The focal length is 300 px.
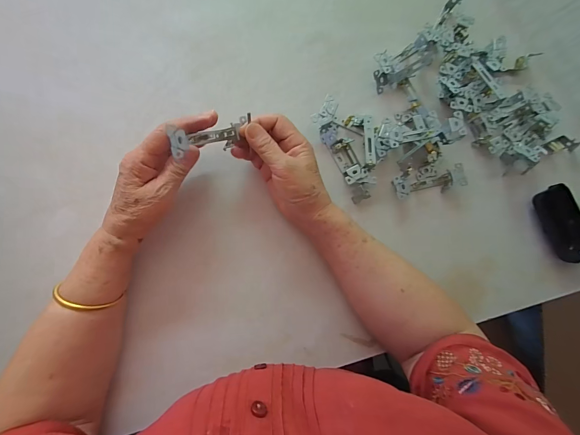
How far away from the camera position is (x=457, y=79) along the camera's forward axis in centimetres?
43.6

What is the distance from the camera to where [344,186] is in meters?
0.422

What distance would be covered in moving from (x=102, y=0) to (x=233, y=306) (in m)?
0.452

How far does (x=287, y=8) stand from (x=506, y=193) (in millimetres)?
426

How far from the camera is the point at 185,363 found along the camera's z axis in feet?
1.201

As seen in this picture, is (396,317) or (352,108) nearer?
(396,317)

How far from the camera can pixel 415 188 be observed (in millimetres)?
435

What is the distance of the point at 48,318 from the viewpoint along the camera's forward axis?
29.0cm

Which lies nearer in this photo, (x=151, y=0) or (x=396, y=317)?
(x=396, y=317)

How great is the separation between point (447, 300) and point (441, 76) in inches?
12.35

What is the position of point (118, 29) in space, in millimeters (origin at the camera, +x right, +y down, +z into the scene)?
(-235, -258, 400)

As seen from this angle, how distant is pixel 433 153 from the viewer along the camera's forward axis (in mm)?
415

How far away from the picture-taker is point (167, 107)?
397mm

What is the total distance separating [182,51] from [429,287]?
0.442m

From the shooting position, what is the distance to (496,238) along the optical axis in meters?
0.454

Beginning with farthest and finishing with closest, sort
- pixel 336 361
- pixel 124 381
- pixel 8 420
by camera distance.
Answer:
pixel 336 361 → pixel 124 381 → pixel 8 420

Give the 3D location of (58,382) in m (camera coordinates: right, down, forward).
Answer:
(-0.227, 0.162, 0.294)

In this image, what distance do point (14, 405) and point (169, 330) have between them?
5.68 inches

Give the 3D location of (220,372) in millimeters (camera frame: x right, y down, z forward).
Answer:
(-85, 188, 370)

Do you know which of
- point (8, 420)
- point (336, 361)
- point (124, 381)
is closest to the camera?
point (8, 420)

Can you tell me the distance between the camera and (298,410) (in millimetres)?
249

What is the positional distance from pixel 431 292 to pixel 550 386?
1187 mm

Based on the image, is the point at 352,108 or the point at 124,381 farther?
the point at 352,108
